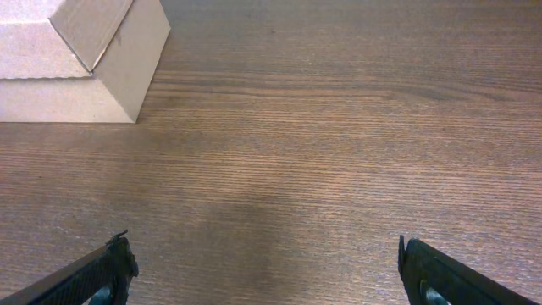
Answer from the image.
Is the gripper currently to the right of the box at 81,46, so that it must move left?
Yes.
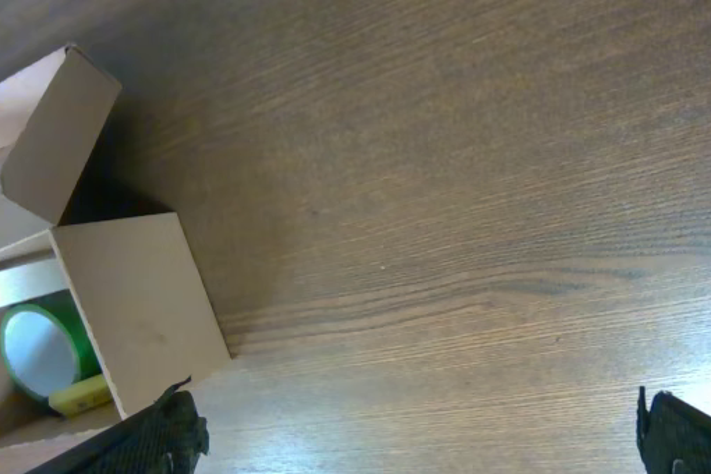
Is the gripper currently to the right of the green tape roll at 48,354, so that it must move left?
Yes.
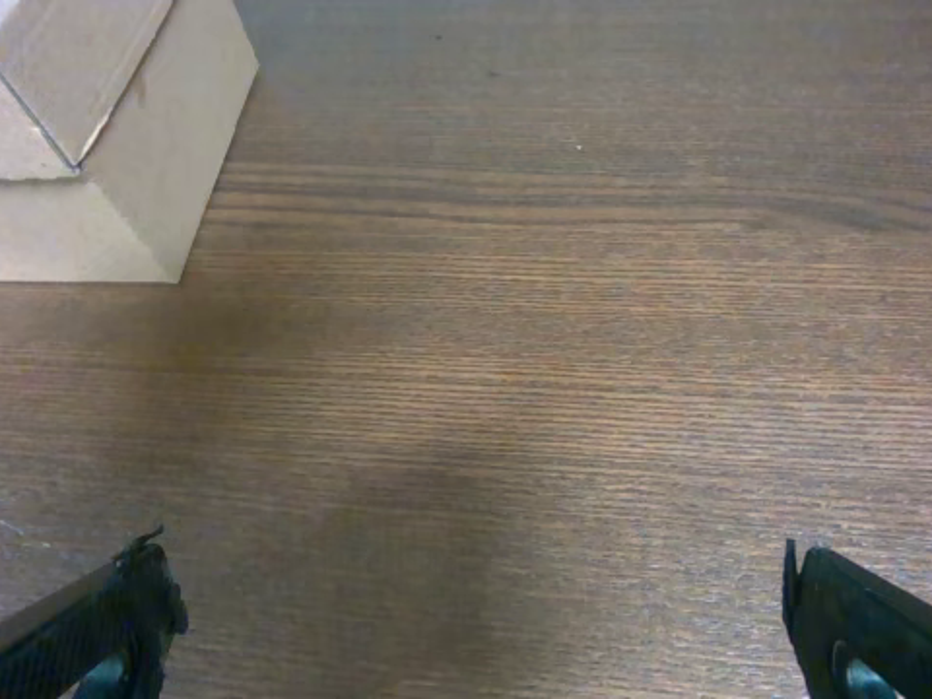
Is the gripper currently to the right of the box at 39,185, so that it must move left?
Yes.
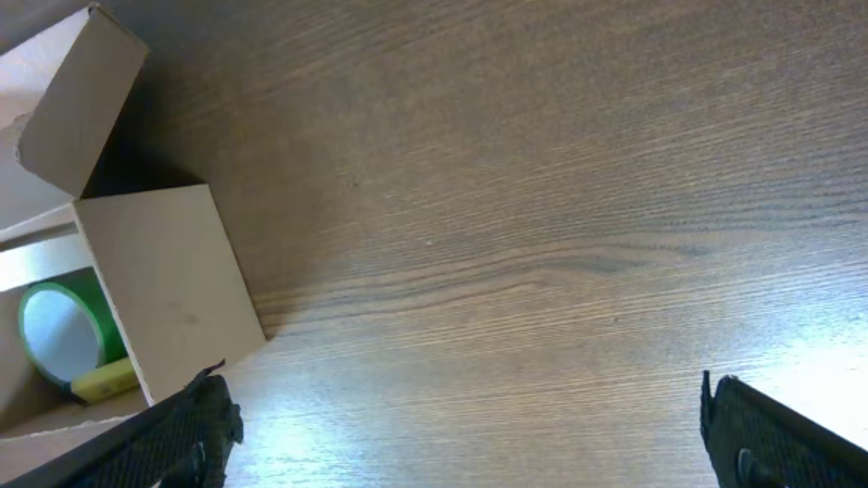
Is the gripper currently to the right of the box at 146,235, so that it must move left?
Yes.
